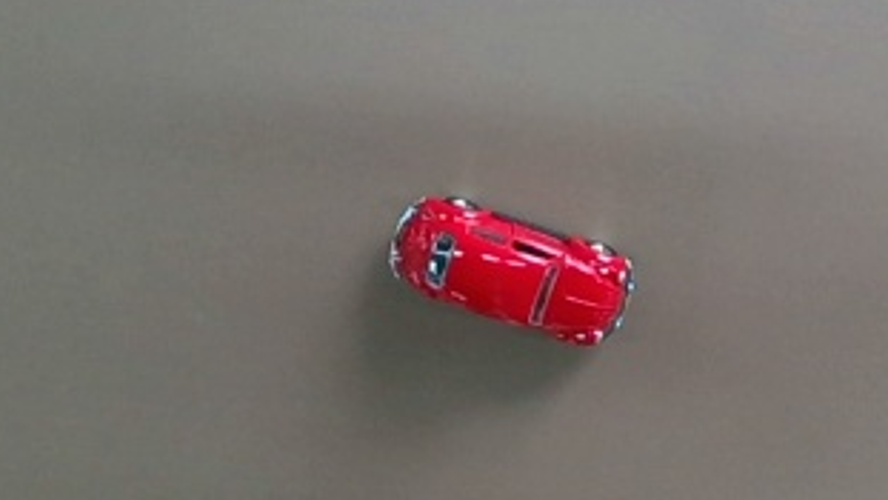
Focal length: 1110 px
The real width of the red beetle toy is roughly 0.043 metres.
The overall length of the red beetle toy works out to 0.105 metres.
